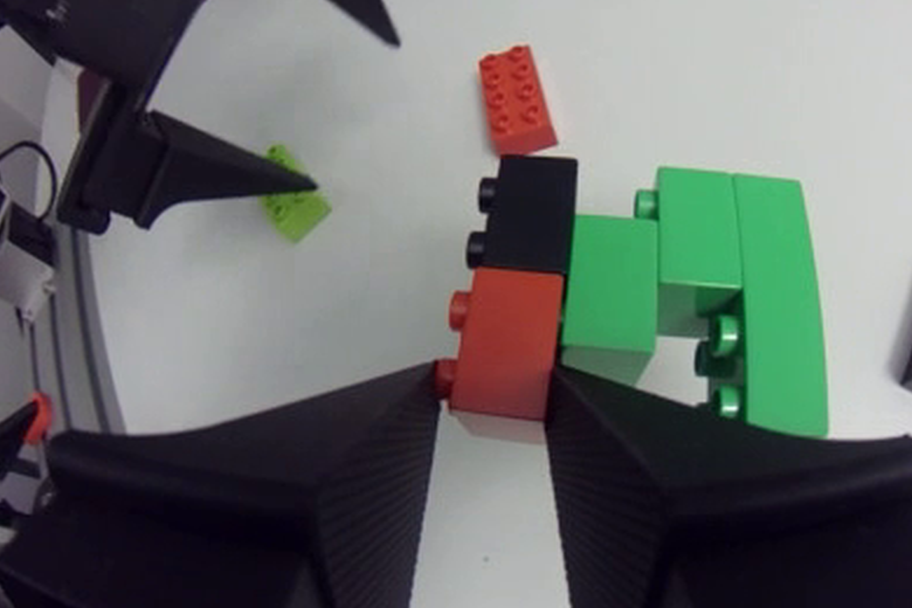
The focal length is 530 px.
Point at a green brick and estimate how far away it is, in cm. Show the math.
Location: (609, 312)
Edge pixels: (567, 294), (656, 303)
Size in the image = √((656 - 567)² + (303 - 294)²) = 89 px
Real size ≈ 1.8 cm
Depth = focal length × real size / size in the image = 530 × 1.8 / 89 = 10.7 cm
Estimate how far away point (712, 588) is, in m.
0.04
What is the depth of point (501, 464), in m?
0.21
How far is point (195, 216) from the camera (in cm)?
35.0
